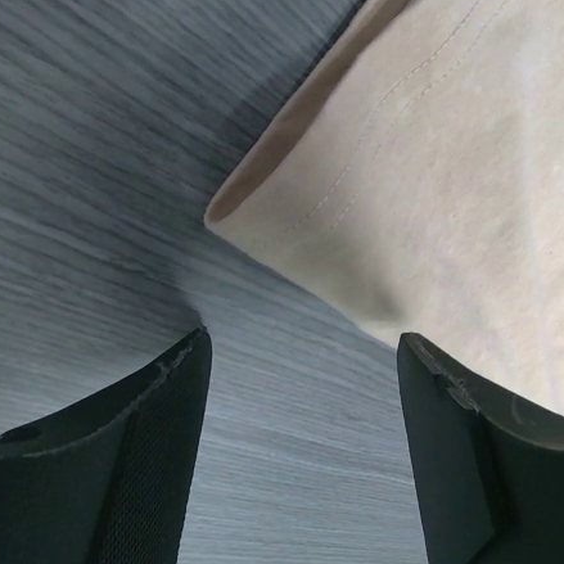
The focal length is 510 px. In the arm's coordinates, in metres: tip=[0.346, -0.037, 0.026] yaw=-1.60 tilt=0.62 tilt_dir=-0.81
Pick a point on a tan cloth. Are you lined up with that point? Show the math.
Tan cloth: pixel (492, 176)
Going straight down, the gripper lands at: (286, 317)
Error right in the image ≈ 0.079 m
Error up in the image ≈ 0.037 m
Image right, in the arm's axes = (cos(yaw), sin(yaw)) = (cos(-1.60), sin(-1.60)) = (-0.029, -1.000)
Image up, in the arm's axes = (-sin(yaw), cos(yaw)) = (1.000, -0.029)
Move = error right × image right + error up × image up = 0.079 × (-0.029, -1.000) + 0.037 × (1.000, -0.029) = (0.035, -0.080) m
New position = tip + move = (0.346, -0.037) + (0.035, -0.080) = (0.381, -0.117) m
Distance to move = √(0.035² + (-0.080)²) = 0.087 m
Lined up (within 0.02 m)? 0.087 ≥ 0.02, so no
